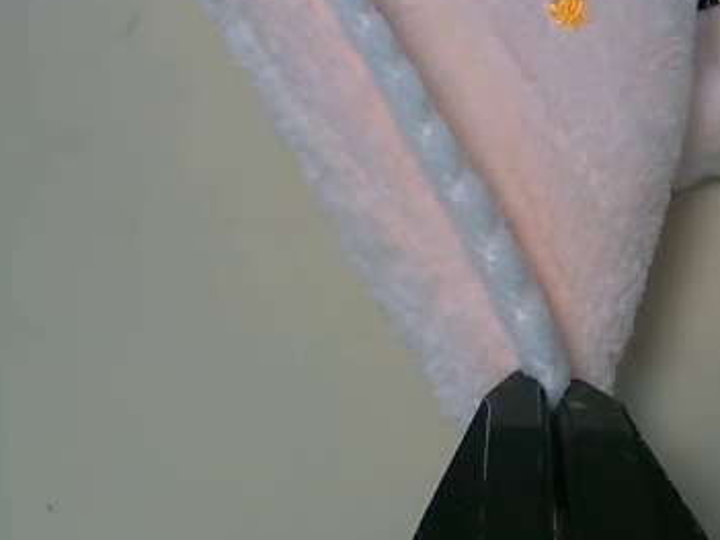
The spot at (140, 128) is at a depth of 0.167 meters.
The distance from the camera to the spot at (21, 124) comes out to 0.171 meters.
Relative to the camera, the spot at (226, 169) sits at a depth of 0.162 meters.
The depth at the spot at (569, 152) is 0.135 meters.
